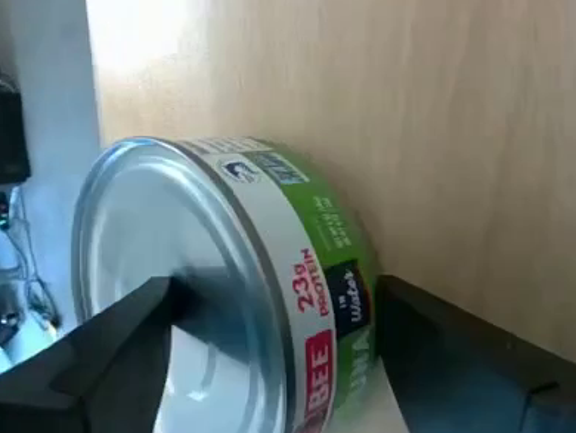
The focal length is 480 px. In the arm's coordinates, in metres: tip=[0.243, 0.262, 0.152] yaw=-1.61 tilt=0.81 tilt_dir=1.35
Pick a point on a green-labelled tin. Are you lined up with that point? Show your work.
Green-labelled tin: pixel (248, 302)
Spot straight below the gripper: (280, 300)
Gap right in the image ≈ 0.008 m (measured parallel to the ground, though from here the point appears left of the landing spot)
Gap up in the image ≈ 0.007 m
Image right, in the arm's axes = (cos(yaw), sin(yaw)) = (cos(-1.61), sin(-1.61)) = (-0.039, -0.999)
Image up, in the arm's axes = (-sin(yaw), cos(yaw)) = (0.999, -0.039)
Move = gap right × image right + gap up × image up = 0.008 × (-0.039, -0.999) + 0.007 × (0.999, -0.039) = (0.007, -0.008) m
Goal = tip + move = (0.243, 0.262) + (0.007, -0.008) = (0.250, 0.254) m
Length of the move = √(0.007² + (-0.008)²) = 0.011 m
Lined up (within 0.02 m)? 0.011 < 0.02, so yes
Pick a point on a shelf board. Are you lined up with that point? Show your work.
Shelf board: pixel (499, 123)
Spot straight below the gripper: (280, 300)
Gap right in the image ≈ 0.036 m
Gap up in the image ≈ 0.040 m
Image right, in the arm's axes = (cos(yaw), sin(yaw)) = (cos(-1.61), sin(-1.61)) = (-0.039, -0.999)
Image up, in the arm's axes = (-sin(yaw), cos(yaw)) = (0.999, -0.039)
Move = gap right × image right + gap up × image up = 0.036 × (-0.039, -0.999) + 0.040 × (0.999, -0.039) = (0.039, -0.038) m
Goal = tip + move = (0.243, 0.262) + (0.039, -0.038) = (0.282, 0.224) m
Length of the move = √(0.039² + (-0.038)²) = 0.054 m
Lined up (within 0.02 m)? 0.054 ≥ 0.02, so no
